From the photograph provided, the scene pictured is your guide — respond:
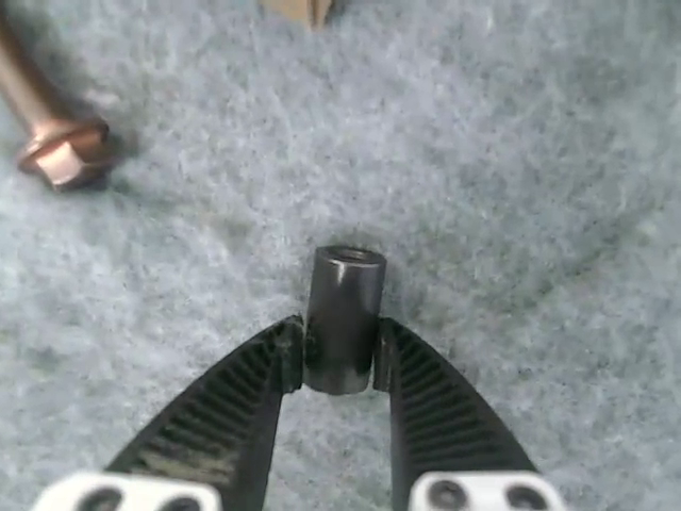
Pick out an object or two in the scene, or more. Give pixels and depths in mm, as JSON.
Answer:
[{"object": "sleeve", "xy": [343, 309], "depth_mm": 111}, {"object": "loose bolt", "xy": [56, 149], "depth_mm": 104}]

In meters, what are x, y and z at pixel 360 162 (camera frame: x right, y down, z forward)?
(0.006, -0.022, 0.120)

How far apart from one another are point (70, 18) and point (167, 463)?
0.098m

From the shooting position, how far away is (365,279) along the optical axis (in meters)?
0.110

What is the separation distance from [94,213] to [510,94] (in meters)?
0.106

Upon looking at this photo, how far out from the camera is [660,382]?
0.139m

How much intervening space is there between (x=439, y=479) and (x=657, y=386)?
99 mm

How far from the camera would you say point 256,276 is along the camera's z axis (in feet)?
0.414

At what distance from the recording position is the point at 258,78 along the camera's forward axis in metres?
0.115

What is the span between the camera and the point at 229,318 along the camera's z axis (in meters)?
0.129

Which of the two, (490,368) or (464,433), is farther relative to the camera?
(490,368)

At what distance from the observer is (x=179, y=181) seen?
0.119 metres

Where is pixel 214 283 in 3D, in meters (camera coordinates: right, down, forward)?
(-0.032, 0.008, 0.126)

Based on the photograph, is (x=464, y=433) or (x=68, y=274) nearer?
(x=464, y=433)

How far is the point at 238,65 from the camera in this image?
114 mm

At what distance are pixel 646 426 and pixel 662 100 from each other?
93 millimetres

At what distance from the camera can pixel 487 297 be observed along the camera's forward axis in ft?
0.428
